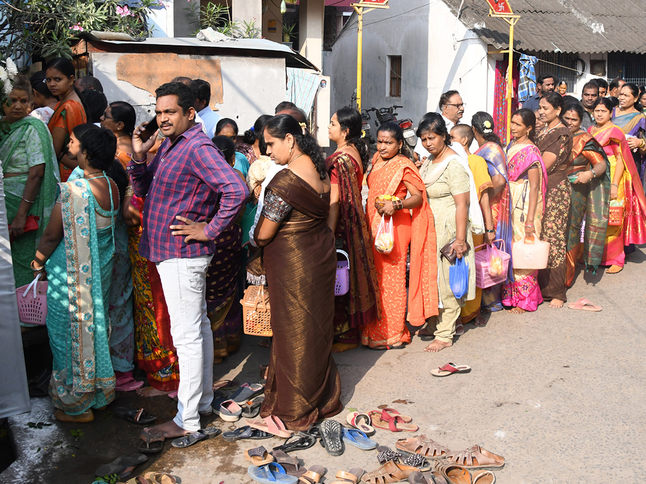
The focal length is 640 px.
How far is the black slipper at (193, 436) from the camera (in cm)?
362.1
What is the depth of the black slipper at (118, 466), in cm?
332.2
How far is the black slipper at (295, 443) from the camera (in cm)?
358.6
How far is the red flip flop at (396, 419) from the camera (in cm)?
384.8
